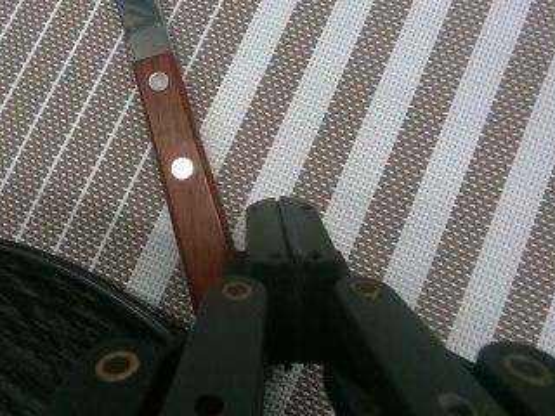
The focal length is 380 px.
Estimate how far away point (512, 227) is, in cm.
10.8
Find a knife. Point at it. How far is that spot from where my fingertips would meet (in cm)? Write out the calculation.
Where the fingertips would meet: pixel (272, 229), depth ~ 11.2 cm
Knife: pixel (189, 188), depth ~ 10.4 cm
Ahead = object depth - fingertip depth = 10.4 - 11.2 = -0.8 cm
Right of the fingertips ~ -2.3 cm
Down from the fingertips ~ -1.2 cm
Straight-line distance = sqrt(ahead**2 + right**2 + down**2) = sqrt((-0.8)**2 + (-2.3)**2 + (-1.2)**2) = 2.7 cm
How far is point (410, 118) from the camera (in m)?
0.114
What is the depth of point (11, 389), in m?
0.097
